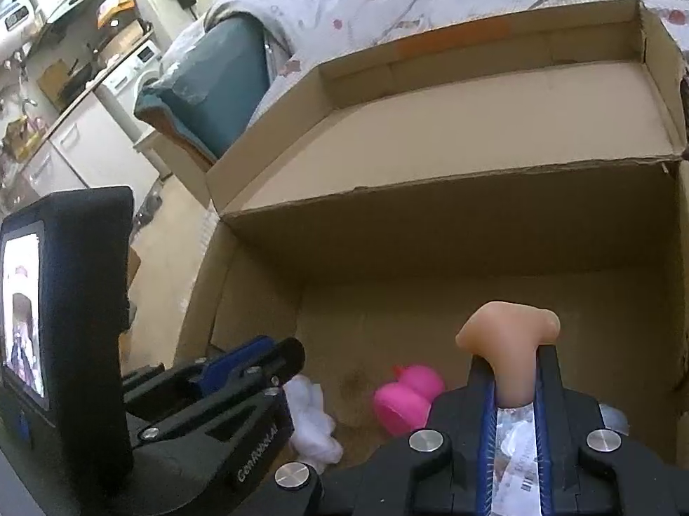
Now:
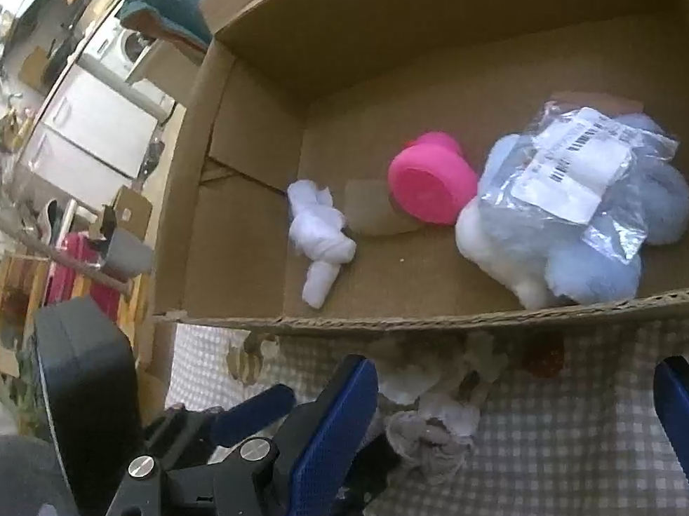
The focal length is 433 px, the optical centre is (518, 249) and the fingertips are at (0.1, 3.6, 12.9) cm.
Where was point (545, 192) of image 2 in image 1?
[516, 506]
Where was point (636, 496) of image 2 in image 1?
out of view
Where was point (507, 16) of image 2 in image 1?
[499, 261]
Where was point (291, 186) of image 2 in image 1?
[287, 384]
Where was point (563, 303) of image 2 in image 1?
out of view
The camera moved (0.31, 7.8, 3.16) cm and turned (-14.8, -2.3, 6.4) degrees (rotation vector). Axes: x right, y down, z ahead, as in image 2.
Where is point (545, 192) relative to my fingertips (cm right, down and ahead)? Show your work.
Match in image 1: (516, 506)
Lens distortion: too large to triangulate
Depth: about 15.4 cm
Right of the camera = (x - centre x) * depth / focal length = (545 - 518) * 15.4 / 433 = 1.0 cm
Down from the camera = (y - centre y) * depth / focal length = (192 - 249) * 15.4 / 433 = -2.0 cm
Offset = (right, down, depth) - fingertips = (1.0, -2.0, 15.4) - (0.1, 3.6, 12.9) = (0.9, -5.6, 2.5) cm
Between the fingers? no
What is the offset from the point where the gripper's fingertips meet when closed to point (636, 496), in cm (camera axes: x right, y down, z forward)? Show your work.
Match in image 1: out of view, so can't triangulate
Depth: about 14.2 cm
Right of the camera: about 4.5 cm
Down from the camera: about 9.5 cm
Offset = (right, down, depth) - fingertips = (4.5, 9.5, 14.2) - (0.1, 3.6, 12.9) = (4.4, 5.9, 1.3) cm
Between the fingers? no
